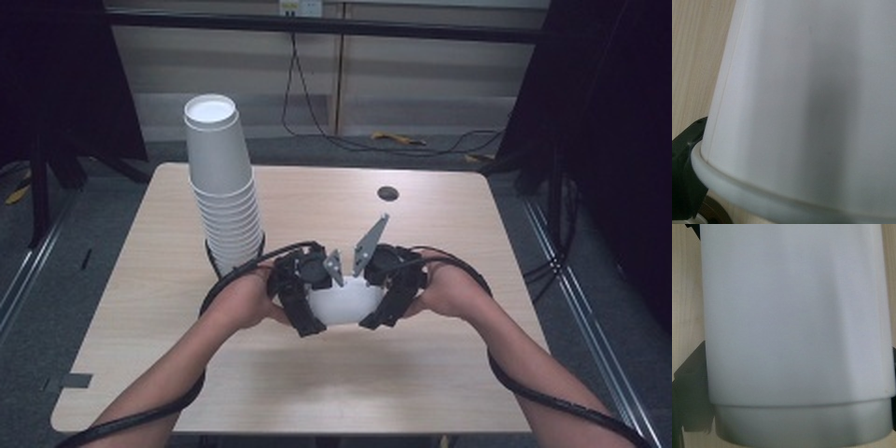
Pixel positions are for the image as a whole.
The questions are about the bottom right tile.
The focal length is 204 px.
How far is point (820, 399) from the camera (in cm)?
6.2
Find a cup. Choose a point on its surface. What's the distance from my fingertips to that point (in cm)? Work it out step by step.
Where the fingertips would meet: pixel (788, 347), depth: about 11.2 cm
Cup: pixel (794, 317), depth: about 6.4 cm
Ahead = object depth - fingertip depth = 6.4 - 11.2 = -4.8 cm
Right of the fingertips: about -0.2 cm
Down from the fingertips: about -1.2 cm
Straight-line distance = sqrt(ahead^2 + right^2 + down^2) = sqrt((-4.8)^2 + (-0.2)^2 + (-1.2)^2) = 5.0 cm
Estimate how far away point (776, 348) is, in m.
0.06
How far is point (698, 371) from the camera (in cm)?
7.5
